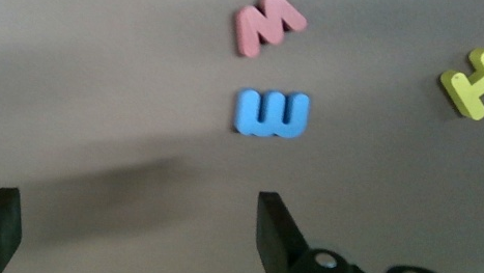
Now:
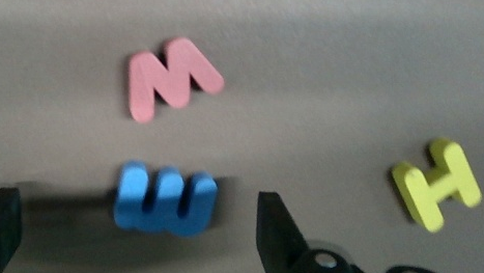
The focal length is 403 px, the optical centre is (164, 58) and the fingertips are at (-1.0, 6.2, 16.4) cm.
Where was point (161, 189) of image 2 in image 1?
[269, 104]
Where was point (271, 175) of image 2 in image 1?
[346, 89]
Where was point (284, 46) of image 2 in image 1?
out of view
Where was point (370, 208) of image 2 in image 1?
[426, 108]
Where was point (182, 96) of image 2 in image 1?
[278, 35]
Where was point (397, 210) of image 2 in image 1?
[447, 107]
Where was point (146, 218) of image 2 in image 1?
[260, 126]
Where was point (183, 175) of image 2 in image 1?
[284, 94]
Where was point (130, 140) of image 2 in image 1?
[242, 72]
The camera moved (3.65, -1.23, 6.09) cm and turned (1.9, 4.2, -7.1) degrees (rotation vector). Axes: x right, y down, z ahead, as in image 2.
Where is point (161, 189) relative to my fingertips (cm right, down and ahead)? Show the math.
Same point in image 1: (269, 104)
Lens distortion: small
With the camera's turn undone = (269, 104) rotated by (-1.9, -4.2, 7.1) degrees = (231, 127)
Disparity in x = 231 - 161 = 70 px
Pixels from centre = 231 - 164 = 67 px
Depth = (focal length × move right - pixels from centre × move ahead) / disparity = (403 × 3.65 - 67 × 6.09) / 70 = (1470.95 - 408.03) / 70 = 1062.92 / 70 = 15.2 cm
Right of the camera = (x - centre x) × depth / focal length = (161 - 164) × 15.2 / 403 = -0.1 cm
Down from the camera = (y - centre y) × depth / focal length = (189 - 58) × 15.2 / 403 = 4.9 cm
From the fingertips = (right, down, depth) - fingertips = (-0.1, 4.9, 15.2) - (-1.0, 6.2, 16.4) = (0.9, -1.3, -1.2) cm
Between the fingers? maybe
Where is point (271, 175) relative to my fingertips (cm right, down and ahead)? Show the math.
Same point in image 1: (346, 89)
Lens distortion: small
With the camera's turn undone = (346, 89) rotated by (-1.9, -4.2, 7.1) degrees = (306, 121)
Disparity in y = 121 - 175 = -54 px
Pixels from centre = 121 - 58 = 63 px
Depth = (focal length × move down - pixels from centre × move ahead) / disparity = (403 × (-1.23) - 63 × 6.09) / (-54) = (-495.69 - 383.67) / (-54) = -879.36 / (-54) = 16.3 cm
Right of the camera = (x - centre x) × depth / focal length = (271 - 164) × 16.3 / 403 = 4.3 cm
Down from the camera = (y - centre y) × depth / focal length = (175 - 58) × 16.3 / 403 = 4.7 cm
From the fingertips = (right, down, depth) - fingertips = (4.3, 4.7, 16.3) - (-1.0, 6.2, 16.4) = (5.3, -1.5, -0.1) cm
Between the fingers? no
